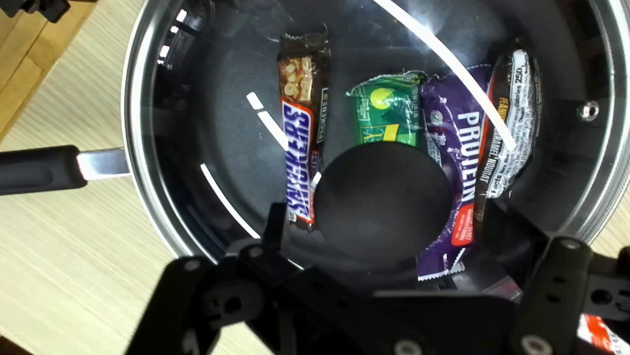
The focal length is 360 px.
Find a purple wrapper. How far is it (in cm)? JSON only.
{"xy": [454, 112], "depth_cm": 21.9}
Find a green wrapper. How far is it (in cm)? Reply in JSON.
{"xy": [386, 97], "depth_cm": 22.3}
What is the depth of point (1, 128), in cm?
104.0
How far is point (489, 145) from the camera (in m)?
0.230
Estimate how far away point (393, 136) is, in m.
0.227
